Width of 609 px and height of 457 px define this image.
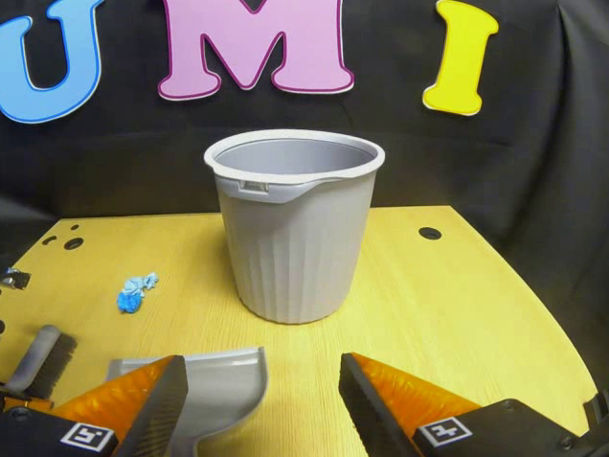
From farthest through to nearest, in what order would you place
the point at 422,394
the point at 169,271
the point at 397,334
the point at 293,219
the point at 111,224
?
1. the point at 111,224
2. the point at 169,271
3. the point at 397,334
4. the point at 293,219
5. the point at 422,394

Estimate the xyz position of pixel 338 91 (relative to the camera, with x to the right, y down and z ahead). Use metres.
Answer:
(0.074, -0.293, 0.530)

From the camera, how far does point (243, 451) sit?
23.9cm

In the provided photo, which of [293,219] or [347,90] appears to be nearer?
[293,219]

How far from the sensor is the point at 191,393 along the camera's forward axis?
303mm

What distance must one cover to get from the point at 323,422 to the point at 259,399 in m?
0.08

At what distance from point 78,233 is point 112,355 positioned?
1.505ft

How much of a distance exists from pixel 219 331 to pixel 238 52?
1.730 ft

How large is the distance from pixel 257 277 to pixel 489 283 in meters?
0.43

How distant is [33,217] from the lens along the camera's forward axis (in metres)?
0.57

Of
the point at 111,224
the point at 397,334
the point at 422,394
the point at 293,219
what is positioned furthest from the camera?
the point at 111,224

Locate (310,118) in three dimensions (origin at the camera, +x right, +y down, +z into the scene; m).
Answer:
(0.018, -0.241, 0.560)

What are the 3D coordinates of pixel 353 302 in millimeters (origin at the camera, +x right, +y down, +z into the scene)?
(80, 129, 463)

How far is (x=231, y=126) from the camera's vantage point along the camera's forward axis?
55.0 centimetres

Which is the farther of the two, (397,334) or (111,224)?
(111,224)

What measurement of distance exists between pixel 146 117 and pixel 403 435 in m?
0.63

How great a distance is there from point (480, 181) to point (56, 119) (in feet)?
3.33

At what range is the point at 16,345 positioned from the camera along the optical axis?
0.970ft

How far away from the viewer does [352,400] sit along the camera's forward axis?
0.12m

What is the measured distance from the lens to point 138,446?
0.199 ft

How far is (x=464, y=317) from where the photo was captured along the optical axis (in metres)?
0.42

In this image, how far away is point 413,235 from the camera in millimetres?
637
